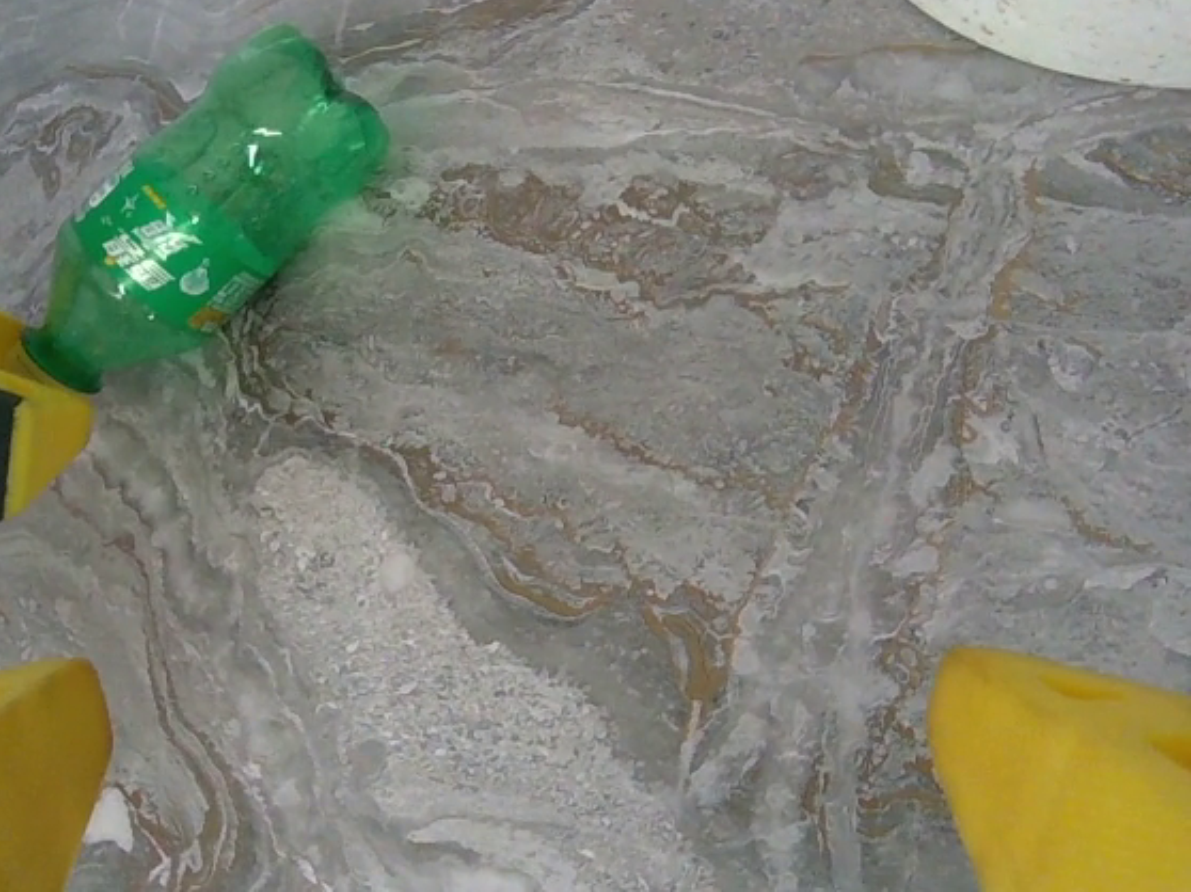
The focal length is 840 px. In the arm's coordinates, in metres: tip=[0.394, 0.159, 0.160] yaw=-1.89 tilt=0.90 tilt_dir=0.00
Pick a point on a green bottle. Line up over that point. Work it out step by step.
Green bottle: pixel (220, 197)
Where the gripper would land: (721, 710)
Offset right in the picture ~ -0.132 m
Offset up in the picture ~ 0.158 m
Picture right, in the arm's axes = (cos(yaw), sin(yaw)) = (cos(-1.89), sin(-1.89)) = (-0.314, -0.949)
Picture up, in the arm's axes = (-sin(yaw), cos(yaw)) = (0.949, -0.314)
Move = offset right * picture right + offset up * picture up = -0.132 * (-0.314, -0.949) + 0.158 * (0.949, -0.314) = (0.191, 0.076) m
New position = tip + move = (0.394, 0.159) + (0.191, 0.076) = (0.585, 0.235) m
Length of the move = sqrt(0.191**2 + 0.076**2) = 0.206 m
Lined up before the move (within 0.02 m)? 0.206 >= 0.02, so no
